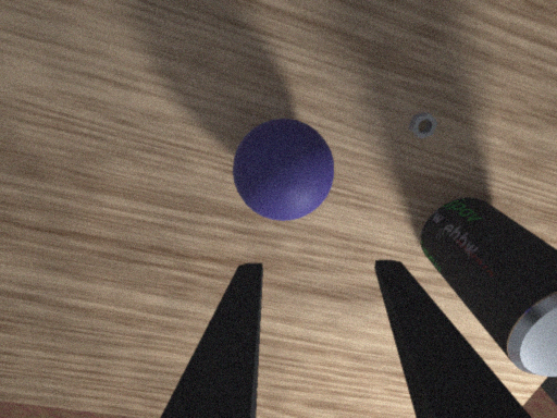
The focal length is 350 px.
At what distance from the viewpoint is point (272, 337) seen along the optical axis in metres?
0.338

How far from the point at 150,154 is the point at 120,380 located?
242 millimetres

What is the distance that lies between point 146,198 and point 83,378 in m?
0.212

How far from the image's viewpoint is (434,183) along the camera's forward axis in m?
0.279

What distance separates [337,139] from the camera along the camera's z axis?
25.9cm

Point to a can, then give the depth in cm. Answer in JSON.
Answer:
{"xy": [498, 278], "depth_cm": 20.7}

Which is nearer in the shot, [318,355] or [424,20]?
[424,20]

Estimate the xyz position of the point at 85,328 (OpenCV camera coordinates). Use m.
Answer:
(-0.177, 0.109, 0.319)

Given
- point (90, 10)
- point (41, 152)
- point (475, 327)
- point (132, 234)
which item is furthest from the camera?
point (475, 327)

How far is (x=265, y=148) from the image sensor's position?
20.1cm

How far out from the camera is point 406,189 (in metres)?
0.280

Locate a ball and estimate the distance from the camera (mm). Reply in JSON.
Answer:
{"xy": [283, 169], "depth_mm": 198}

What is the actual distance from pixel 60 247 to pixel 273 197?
0.194 m

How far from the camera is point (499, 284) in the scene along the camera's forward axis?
20.4 cm

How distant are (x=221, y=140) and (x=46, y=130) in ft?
0.396

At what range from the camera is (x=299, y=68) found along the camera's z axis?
0.773 ft

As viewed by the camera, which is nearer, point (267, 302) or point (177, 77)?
point (177, 77)

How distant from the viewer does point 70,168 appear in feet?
0.836

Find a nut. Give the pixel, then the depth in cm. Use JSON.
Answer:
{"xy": [428, 128], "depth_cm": 25.5}

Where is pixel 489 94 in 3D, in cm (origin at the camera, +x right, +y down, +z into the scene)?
(15.2, -8.3, 25.1)
